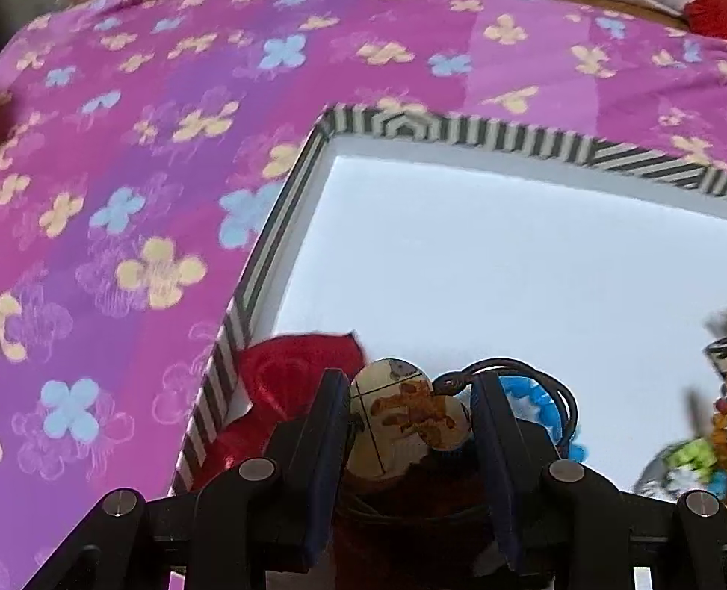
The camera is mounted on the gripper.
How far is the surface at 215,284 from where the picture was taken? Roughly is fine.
About 217 millimeters
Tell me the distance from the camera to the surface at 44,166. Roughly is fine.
About 291 millimeters
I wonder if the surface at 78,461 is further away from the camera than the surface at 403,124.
No
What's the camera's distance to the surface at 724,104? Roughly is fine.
About 300 millimeters
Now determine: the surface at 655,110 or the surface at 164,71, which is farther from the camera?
The surface at 164,71
